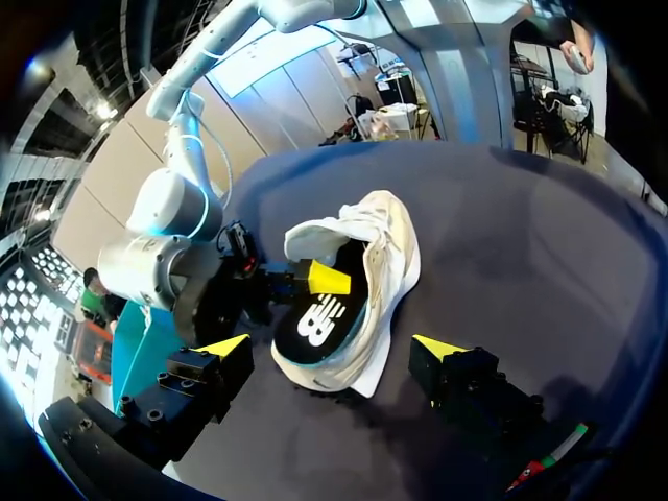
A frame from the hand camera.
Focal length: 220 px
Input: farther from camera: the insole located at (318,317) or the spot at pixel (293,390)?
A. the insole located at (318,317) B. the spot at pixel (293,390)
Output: B.
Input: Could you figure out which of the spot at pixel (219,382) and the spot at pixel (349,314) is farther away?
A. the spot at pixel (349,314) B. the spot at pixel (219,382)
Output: A.
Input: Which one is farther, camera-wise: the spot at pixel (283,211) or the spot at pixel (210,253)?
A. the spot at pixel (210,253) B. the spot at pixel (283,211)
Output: B.
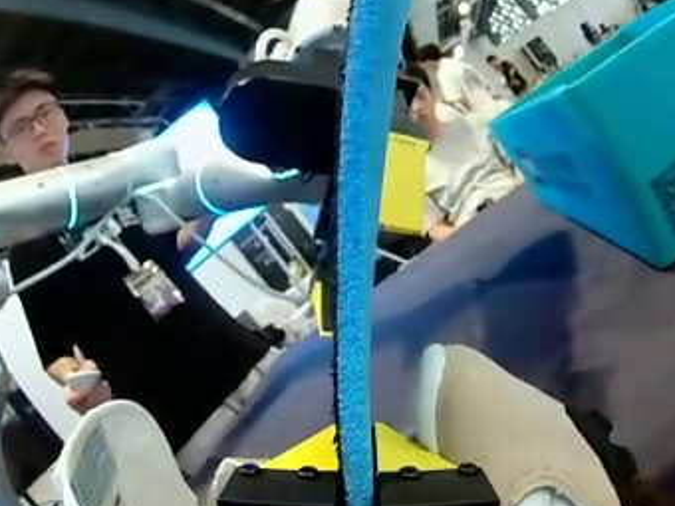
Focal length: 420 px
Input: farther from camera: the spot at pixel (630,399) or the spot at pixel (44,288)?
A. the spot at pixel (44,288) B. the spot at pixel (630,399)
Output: A.
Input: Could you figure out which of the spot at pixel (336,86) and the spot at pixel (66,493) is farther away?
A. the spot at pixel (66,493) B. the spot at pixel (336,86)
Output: B.
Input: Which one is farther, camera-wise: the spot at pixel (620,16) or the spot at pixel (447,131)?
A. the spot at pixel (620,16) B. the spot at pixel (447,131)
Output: A.
